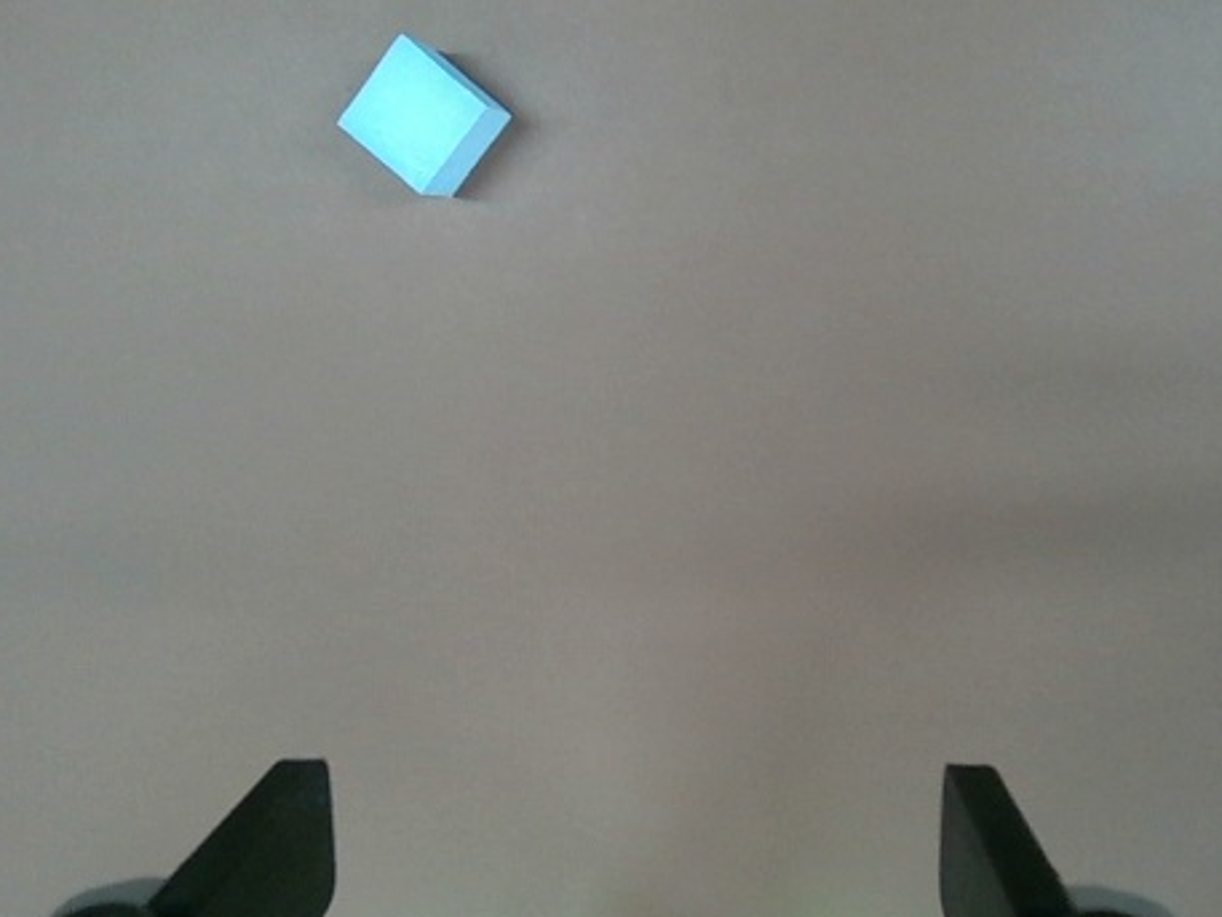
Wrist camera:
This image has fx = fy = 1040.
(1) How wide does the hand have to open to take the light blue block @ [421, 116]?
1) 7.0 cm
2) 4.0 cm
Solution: 1
